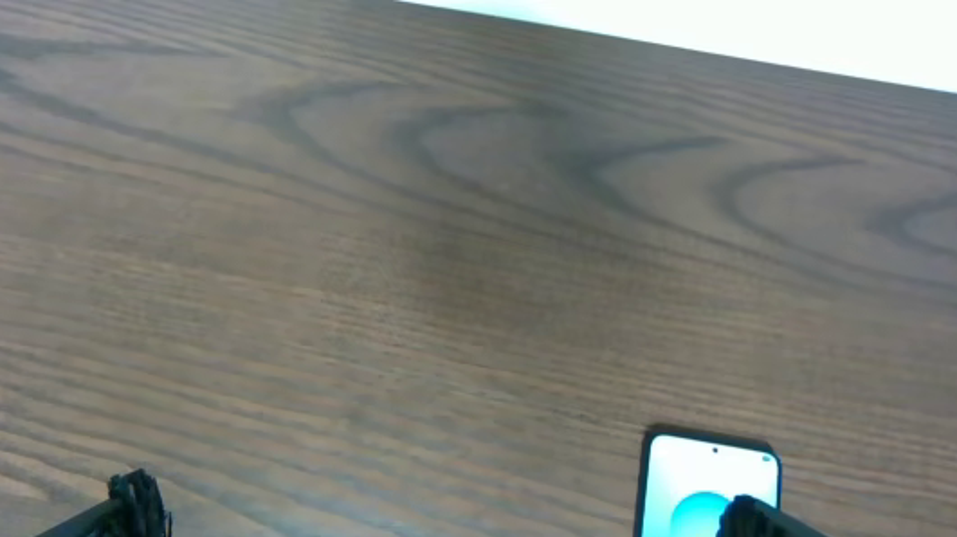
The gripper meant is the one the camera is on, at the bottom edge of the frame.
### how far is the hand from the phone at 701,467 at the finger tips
About 0.272 m.

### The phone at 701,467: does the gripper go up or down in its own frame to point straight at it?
Down.

